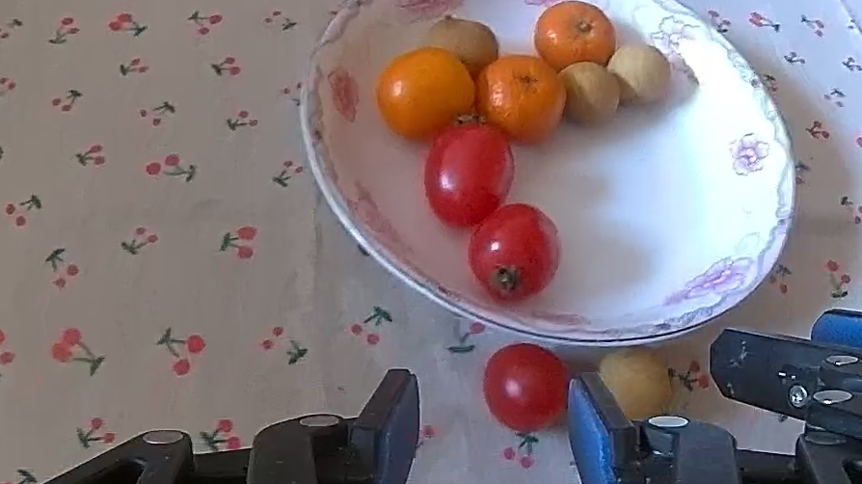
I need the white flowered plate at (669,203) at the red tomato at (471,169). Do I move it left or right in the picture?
left
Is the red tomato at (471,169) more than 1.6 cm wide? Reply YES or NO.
YES
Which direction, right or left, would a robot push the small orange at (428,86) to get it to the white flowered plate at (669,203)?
right
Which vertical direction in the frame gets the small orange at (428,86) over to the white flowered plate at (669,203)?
down
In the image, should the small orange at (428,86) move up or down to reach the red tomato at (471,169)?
down
